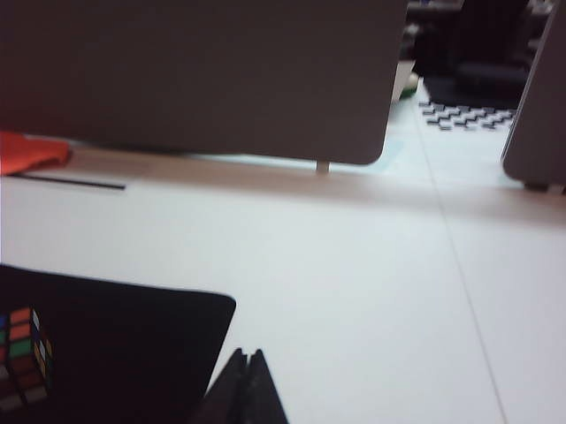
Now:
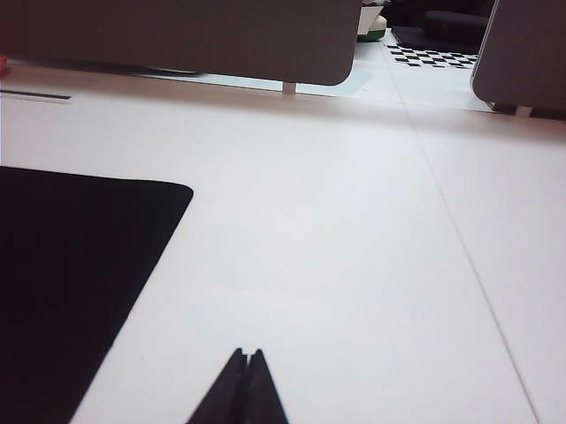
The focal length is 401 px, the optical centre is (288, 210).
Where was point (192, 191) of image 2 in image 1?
[234, 302]
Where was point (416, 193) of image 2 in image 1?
[444, 299]
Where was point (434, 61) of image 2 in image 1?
[466, 122]
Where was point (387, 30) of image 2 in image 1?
[420, 82]
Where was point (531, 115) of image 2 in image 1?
[563, 193]
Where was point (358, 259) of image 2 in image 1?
[386, 383]
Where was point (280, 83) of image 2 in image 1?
[314, 162]
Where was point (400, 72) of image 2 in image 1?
[431, 140]
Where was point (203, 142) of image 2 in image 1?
[244, 238]
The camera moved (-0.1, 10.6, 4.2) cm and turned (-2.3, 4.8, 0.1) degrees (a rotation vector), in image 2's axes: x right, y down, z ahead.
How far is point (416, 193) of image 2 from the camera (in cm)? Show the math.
Match in image 1: (444, 299)
Lens distortion: small
Without the rotation = (444, 299) rotated by (2.3, -4.8, -0.1) degrees = (406, 280)
Disparity in y = 280 − 193 = 87 px
Pixels from centre = 280 − 210 = 70 px
Depth = (focal length × move down − pixels from centre × move ahead) ÷ disparity = (401 × 10.6 − 70 × 4.2) ÷ 87 = (4250.6 − 294) ÷ 87 = 3956.6 ÷ 87 = 45.5 cm
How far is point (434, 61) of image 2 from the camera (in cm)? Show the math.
Match in image 1: (466, 122)
Lens distortion: small
Without the rotation = (466, 122) rotated by (2.3, -4.8, -0.1) degrees = (428, 108)
Disparity in y = 108 − 61 = 47 px
Pixels from centre = 108 − 210 = -102 px
Depth = (focal length × move down − pixels from centre × move ahead) ÷ disparity = (401 × 10.6 − (-102) × 4.2) ÷ 47 = (4250.6 − (-428.4)) ÷ 47 = 4679 ÷ 47 = 99.6 cm
